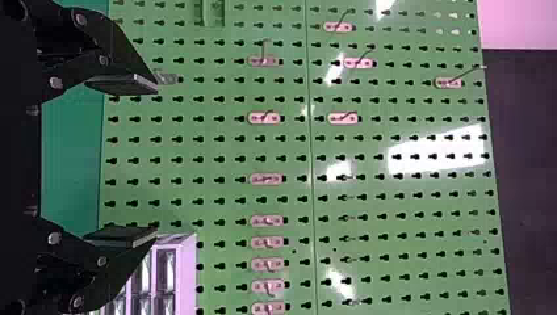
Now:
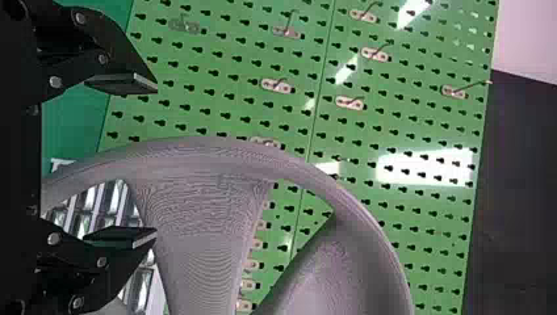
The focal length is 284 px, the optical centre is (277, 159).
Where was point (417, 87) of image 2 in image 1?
[409, 86]
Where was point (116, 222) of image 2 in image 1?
[126, 302]
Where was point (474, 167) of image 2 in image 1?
[488, 155]
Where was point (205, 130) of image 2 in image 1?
[202, 179]
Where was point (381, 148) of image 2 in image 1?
[386, 158]
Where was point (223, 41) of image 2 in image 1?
[202, 84]
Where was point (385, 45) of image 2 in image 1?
[367, 51]
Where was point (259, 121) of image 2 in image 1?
[254, 157]
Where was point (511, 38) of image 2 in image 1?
[495, 13]
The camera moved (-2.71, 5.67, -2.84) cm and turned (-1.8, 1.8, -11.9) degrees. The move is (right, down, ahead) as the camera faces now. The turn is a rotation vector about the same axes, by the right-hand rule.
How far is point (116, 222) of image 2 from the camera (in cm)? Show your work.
Same point in image 1: (126, 302)
Lens distortion: small
With the camera's turn undone = (126, 302) rotated by (1.8, -1.8, 11.9) degrees = (91, 259)
Parallax in y = 259 − 222 = 37 px
Pixels from centre = 259 − 159 = 100 px
Depth = (focal length × move down − pixels from centre × move ahead) / parallax = (284 × 5.67 − 100 × (-2.84)) / 37 = (1610.28 − (-284)) / 37 = 1894.28 / 37 = 51.2 cm
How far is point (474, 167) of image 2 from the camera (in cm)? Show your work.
Same point in image 1: (488, 155)
Lens distortion: small
With the camera's turn undone = (488, 155) rotated by (1.8, -1.8, 11.9) degrees = (472, 188)
Parallax in y = 188 − 167 = 21 px
Pixels from centre = 188 − 159 = 29 px
Depth = (focal length × move down − pixels from centre × move ahead) / parallax = (284 × 5.67 − 29 × (-2.84)) / 21 = (1610.28 − (-82.36)) / 21 = 1692.64 / 21 = 80.6 cm
